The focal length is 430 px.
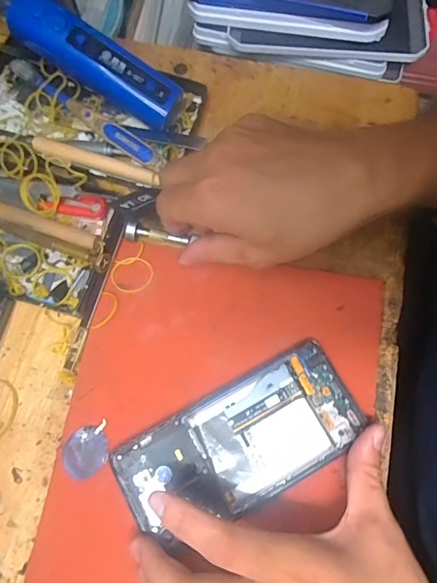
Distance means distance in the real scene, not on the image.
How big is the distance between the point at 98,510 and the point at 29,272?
0.17 meters

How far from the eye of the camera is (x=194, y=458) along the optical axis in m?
0.28

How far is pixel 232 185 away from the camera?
238 mm

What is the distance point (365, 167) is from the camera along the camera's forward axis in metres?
0.24

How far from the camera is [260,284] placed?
12.25 inches

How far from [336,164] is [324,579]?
0.22m

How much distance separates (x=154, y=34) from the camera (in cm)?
48.8

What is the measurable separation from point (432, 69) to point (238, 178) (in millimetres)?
296

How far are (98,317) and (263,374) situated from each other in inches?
4.82

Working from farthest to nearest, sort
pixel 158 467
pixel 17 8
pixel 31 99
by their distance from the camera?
pixel 31 99
pixel 17 8
pixel 158 467

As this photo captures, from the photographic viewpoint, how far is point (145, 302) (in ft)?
1.00

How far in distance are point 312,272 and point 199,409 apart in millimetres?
127

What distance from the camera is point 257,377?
11.27 inches

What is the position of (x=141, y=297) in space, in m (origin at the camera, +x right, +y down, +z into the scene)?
(-0.055, 0.004, 0.307)

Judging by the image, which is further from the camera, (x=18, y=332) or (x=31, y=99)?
(x=31, y=99)

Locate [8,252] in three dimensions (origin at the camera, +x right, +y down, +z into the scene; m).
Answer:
(-0.155, -0.029, 0.315)

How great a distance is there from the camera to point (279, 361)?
0.29 m

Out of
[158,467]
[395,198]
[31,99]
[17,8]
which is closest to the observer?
[395,198]

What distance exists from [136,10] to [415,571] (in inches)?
22.38

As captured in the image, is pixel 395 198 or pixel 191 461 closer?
pixel 395 198

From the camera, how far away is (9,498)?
10.88 inches

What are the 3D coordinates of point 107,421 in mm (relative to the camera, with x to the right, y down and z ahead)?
(-74, 87, 284)

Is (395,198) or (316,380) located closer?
(395,198)
